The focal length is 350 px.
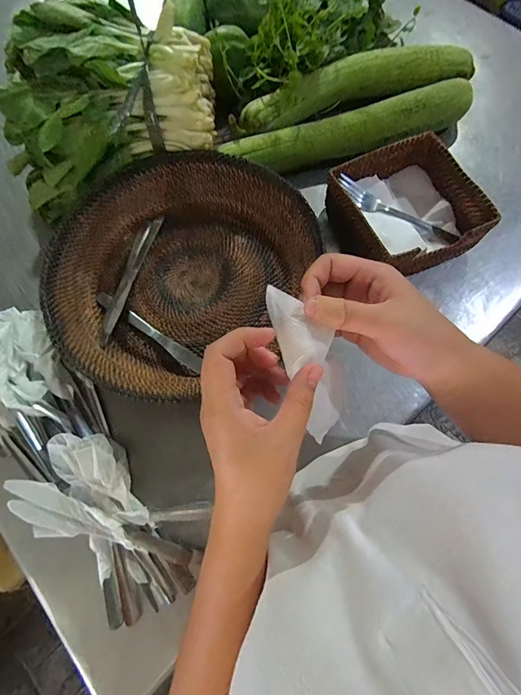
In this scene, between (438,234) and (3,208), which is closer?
(438,234)

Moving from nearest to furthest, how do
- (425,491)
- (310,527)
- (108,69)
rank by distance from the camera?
1. (425,491)
2. (310,527)
3. (108,69)

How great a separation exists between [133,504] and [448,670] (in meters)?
0.307

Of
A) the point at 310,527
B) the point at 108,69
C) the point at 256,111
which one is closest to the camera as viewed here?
the point at 310,527

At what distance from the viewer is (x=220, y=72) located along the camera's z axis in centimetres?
51.3

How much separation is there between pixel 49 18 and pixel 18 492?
52.9 cm

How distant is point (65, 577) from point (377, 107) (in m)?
0.692

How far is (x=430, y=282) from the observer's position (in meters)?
0.473

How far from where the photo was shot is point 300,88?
0.501 m

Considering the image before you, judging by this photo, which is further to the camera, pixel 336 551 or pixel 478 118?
pixel 478 118

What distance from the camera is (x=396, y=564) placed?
18.8cm

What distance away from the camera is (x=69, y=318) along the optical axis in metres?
0.404

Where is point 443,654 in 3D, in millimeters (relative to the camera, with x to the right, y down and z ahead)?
(74, 124, 142)

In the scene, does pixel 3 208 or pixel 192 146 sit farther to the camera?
pixel 3 208

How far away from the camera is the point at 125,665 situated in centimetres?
34.3

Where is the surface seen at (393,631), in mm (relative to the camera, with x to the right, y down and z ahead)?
(62, 132, 163)

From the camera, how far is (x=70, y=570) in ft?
1.232

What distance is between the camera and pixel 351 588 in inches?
7.45

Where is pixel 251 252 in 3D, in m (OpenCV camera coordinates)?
(-0.012, -0.126, 0.464)

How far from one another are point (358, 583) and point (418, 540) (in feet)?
0.131

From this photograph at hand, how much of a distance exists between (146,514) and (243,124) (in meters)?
0.520

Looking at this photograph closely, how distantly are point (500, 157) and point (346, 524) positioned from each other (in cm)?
57.9

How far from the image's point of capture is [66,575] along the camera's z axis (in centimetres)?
37.2
